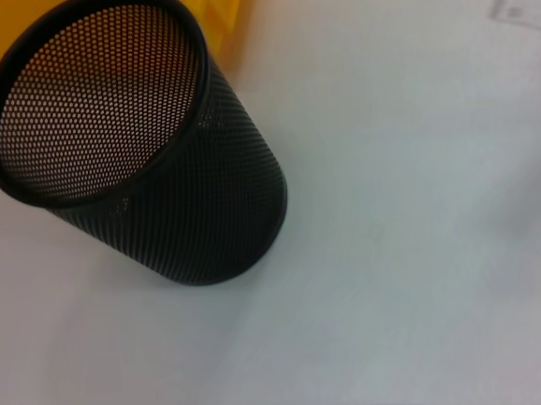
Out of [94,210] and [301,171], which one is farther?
[301,171]

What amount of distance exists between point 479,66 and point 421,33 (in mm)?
34

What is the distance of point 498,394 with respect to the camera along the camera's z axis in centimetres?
21.0

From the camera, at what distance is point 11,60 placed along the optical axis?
203 mm

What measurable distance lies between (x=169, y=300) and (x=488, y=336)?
13.7 cm

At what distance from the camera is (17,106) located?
0.684 feet

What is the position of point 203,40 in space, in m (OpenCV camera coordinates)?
(-0.021, -0.050, 0.178)

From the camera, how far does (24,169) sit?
201 mm

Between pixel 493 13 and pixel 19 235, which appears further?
pixel 19 235

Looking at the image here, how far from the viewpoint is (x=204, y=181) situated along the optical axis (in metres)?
0.19

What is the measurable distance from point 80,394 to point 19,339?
0.05 metres

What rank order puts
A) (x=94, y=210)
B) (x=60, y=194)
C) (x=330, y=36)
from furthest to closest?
1. (x=330, y=36)
2. (x=60, y=194)
3. (x=94, y=210)

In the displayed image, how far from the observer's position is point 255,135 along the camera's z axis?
23.0cm

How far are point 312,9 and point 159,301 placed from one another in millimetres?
171

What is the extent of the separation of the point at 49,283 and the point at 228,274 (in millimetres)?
99

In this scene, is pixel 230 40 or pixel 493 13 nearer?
pixel 493 13

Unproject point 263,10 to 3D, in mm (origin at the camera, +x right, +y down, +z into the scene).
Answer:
(-4, -106, 315)

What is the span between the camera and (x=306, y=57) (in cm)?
29.4

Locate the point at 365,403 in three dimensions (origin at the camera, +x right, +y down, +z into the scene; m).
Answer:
(0.037, 0.078, 0.222)

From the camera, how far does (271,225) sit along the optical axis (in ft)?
0.83

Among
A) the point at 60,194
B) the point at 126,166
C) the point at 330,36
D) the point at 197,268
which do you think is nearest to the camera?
the point at 60,194

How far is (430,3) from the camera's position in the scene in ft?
0.93

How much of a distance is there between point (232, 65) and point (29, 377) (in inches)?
7.31
